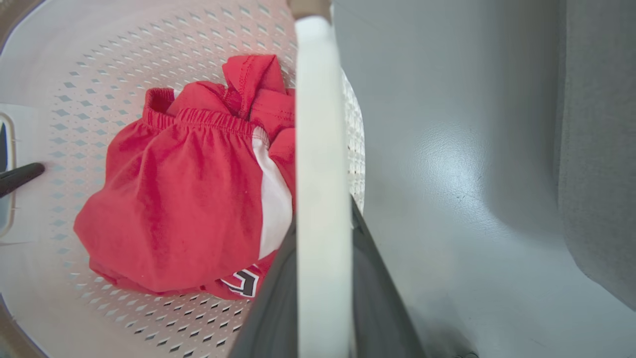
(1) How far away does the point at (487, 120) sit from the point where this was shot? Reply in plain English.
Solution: Maybe 0.195 m.
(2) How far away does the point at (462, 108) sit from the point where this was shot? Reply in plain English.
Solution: Maybe 0.196 m.
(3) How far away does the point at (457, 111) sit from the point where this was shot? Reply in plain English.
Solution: Maybe 0.198 m.
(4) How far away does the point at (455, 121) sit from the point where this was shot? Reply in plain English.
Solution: Maybe 0.199 m.
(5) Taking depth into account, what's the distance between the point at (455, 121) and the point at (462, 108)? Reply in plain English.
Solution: Close to 0.011 m.
